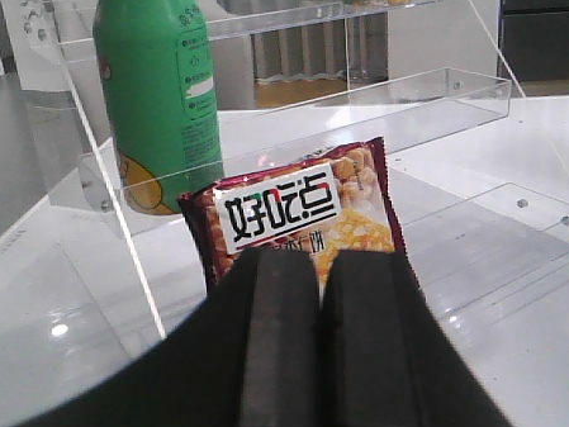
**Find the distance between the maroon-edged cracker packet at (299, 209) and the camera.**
about 378 mm

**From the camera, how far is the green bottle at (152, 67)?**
about 357 mm

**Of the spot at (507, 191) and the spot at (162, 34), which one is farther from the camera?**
the spot at (507, 191)

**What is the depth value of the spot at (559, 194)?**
about 603 mm

